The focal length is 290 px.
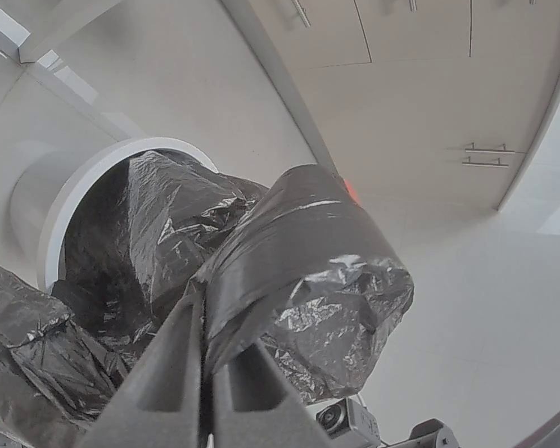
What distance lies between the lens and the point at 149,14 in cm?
42.2

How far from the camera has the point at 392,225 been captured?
4.202 ft

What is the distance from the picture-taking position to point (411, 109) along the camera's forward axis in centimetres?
74.0

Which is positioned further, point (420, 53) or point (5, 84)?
point (420, 53)

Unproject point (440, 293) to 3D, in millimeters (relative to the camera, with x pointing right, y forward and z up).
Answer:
(624, 1127, -286)

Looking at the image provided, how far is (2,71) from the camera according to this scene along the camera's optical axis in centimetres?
23.6

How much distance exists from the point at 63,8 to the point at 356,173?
1.152 metres

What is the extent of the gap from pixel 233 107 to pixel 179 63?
0.216 meters

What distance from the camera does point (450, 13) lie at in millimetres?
442

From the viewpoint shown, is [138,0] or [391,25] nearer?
[138,0]

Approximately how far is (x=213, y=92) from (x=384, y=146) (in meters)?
0.600

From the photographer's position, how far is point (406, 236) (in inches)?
49.01

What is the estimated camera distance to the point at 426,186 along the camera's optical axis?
1.133 metres

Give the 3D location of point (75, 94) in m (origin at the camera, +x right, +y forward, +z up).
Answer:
(-0.314, 0.344, 0.192)

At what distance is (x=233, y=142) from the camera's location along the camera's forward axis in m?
0.745

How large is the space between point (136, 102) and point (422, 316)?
3.947 ft

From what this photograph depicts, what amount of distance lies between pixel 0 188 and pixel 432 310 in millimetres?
1331

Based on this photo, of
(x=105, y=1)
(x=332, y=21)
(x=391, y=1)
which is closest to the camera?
(x=105, y=1)

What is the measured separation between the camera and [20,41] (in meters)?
0.242

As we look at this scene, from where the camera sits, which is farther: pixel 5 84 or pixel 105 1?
pixel 5 84

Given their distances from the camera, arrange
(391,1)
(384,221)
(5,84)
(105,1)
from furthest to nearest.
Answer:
(384,221) → (391,1) → (5,84) → (105,1)

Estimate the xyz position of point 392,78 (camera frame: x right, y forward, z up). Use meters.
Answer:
(0.291, 0.656, 0.334)

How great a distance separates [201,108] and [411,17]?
19.44 inches
